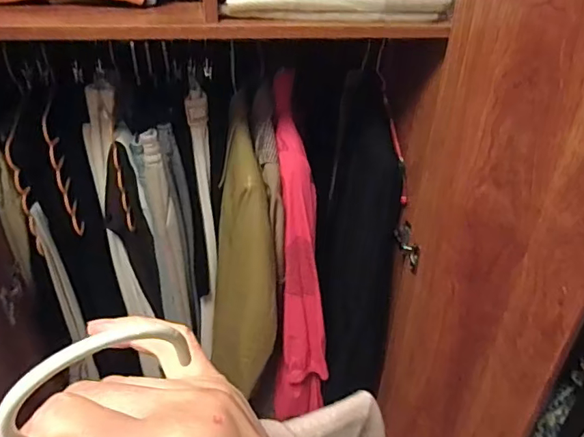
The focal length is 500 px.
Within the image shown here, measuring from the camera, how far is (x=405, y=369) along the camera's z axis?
3.195 feet

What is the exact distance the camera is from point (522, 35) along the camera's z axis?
22.36 inches

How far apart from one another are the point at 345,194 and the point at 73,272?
0.525 m

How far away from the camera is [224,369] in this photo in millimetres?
1035

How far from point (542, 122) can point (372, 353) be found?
0.676 meters

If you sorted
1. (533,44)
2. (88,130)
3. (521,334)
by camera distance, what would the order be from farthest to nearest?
1. (88,130)
2. (521,334)
3. (533,44)

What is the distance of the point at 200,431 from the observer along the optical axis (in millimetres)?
167

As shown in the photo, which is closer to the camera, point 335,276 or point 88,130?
point 88,130

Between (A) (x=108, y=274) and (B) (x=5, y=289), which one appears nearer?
(B) (x=5, y=289)

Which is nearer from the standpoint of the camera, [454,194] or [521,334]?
[521,334]

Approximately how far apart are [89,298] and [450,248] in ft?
2.192

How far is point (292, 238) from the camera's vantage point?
894 mm

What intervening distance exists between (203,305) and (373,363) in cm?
39.2

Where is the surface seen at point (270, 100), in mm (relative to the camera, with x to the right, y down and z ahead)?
(-38, -213, 917)

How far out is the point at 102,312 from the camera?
3.236 ft

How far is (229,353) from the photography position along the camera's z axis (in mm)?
1017

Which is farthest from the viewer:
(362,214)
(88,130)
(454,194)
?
(362,214)

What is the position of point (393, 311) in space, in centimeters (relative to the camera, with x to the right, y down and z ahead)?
(20.5, 18.9, 101.0)

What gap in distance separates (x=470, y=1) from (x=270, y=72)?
1.231 ft

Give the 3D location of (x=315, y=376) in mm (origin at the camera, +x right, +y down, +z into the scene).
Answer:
(51, 332, 1055)

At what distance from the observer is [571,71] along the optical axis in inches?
20.14

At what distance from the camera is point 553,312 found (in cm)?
58.8

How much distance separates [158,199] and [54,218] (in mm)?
190
